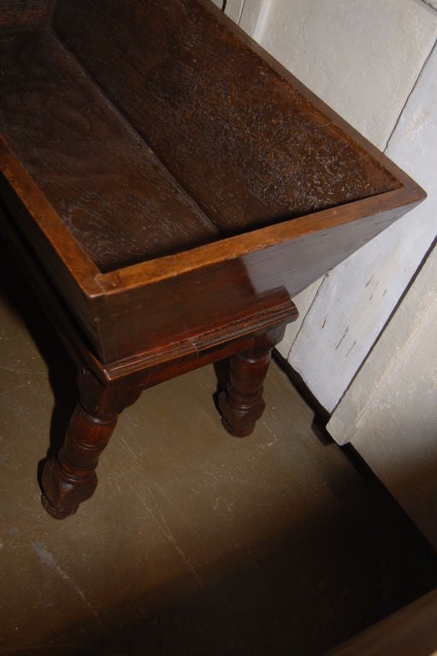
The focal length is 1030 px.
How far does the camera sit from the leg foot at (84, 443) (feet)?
The leg foot at (84, 443) sits about 7.4 ft away.
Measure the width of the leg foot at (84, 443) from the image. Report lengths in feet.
Around 0.3 ft, I'd say.
